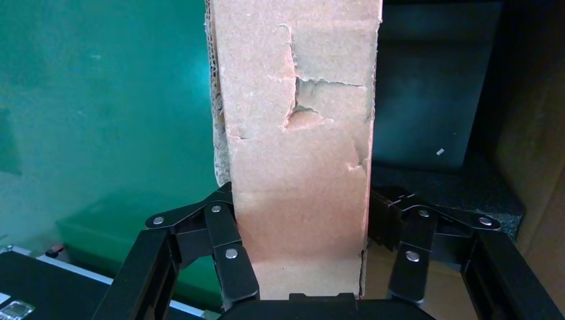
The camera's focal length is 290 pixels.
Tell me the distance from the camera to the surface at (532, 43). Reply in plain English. About 0.352 metres from the camera.
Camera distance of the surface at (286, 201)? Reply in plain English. Estimated at 0.119 metres.
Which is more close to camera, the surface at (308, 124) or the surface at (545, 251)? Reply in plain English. The surface at (308, 124) sits closer.
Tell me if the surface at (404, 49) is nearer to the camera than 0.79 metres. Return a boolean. True
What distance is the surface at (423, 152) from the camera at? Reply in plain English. Close to 0.416 metres.
